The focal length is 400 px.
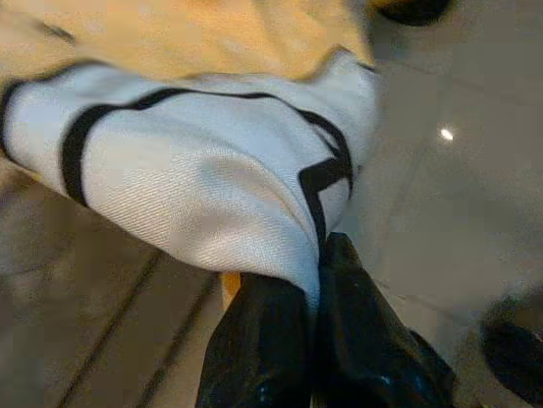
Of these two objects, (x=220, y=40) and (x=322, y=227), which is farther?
(x=220, y=40)

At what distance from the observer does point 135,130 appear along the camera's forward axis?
8.4 cm

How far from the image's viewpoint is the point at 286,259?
7.2 cm

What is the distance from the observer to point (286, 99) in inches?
4.87

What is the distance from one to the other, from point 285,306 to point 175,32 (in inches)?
6.68

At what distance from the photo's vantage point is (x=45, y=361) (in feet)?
0.993

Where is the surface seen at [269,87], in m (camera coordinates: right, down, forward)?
(-0.001, -0.037, 0.130)

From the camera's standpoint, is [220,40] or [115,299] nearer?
[220,40]

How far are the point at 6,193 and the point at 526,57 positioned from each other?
1.114 m

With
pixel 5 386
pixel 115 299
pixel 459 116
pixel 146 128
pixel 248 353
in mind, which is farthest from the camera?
pixel 459 116

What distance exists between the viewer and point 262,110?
101 mm

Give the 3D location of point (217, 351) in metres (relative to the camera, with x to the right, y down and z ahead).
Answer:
(-0.009, 0.024, 0.065)

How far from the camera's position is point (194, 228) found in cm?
7.5

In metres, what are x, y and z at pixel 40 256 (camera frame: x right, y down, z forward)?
(-0.140, 0.032, 0.238)

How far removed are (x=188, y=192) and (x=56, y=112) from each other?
0.046 meters

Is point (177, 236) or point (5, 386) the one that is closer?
point (177, 236)

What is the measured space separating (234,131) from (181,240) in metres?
0.028

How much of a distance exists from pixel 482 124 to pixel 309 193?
3.078 feet

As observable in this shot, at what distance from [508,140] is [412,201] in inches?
10.61

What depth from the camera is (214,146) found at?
0.078 metres

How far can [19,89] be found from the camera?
4.20 inches

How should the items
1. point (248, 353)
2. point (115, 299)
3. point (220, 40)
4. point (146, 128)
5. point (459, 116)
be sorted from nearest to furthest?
point (248, 353)
point (146, 128)
point (220, 40)
point (115, 299)
point (459, 116)

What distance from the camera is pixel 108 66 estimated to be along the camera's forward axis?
13.3cm
